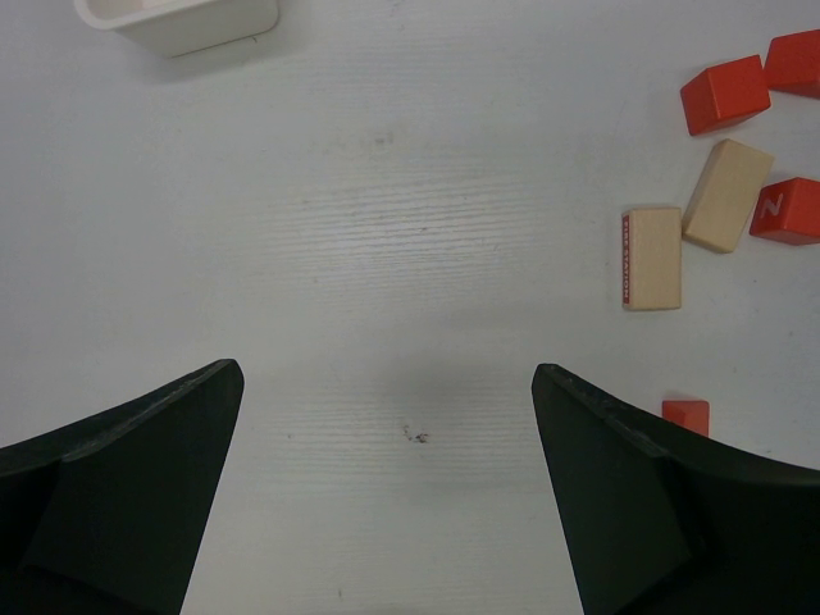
> Estimate the tan block near (736,172)'s real width, not how big it looks in the image. Give it in centimeters. No need to be exact. Leave out the unit.
3
> How long is it, the tan block near (736,172), in centimeters? No need to be exact. Leave out the unit.
6
> Find the real distance, not the image one, between the tan block near (736,172) and the small red cube near (730,92). Give it in centimeters. No need to be exact. Leave out the unit.
4
